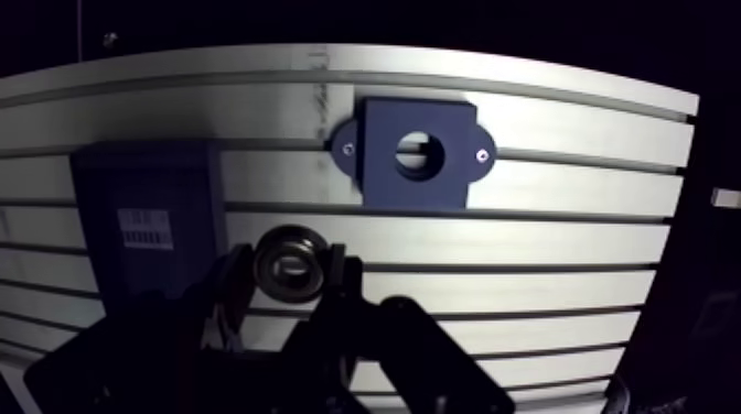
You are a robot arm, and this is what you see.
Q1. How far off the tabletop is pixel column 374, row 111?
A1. 1.0 in.

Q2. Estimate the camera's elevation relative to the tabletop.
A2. 11.8 in.

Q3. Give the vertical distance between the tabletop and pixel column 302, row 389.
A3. 9.3 in.

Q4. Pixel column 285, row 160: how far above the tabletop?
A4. 0.0 in.

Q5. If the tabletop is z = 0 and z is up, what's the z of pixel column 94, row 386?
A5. 9.1 in.

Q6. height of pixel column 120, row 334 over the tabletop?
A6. 8.3 in.

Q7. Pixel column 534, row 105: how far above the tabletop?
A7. 0.0 in.

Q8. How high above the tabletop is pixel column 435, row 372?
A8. 8.8 in.

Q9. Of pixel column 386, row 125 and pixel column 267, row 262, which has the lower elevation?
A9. Pixel column 386, row 125.

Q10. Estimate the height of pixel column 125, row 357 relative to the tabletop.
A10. 8.6 in.

